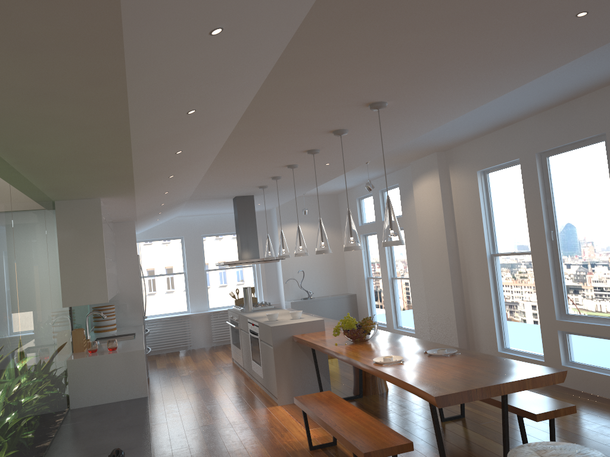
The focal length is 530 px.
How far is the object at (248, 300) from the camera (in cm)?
746.8
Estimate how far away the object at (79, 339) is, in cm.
530.1
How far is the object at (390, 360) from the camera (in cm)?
386.4
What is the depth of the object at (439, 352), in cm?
394.6
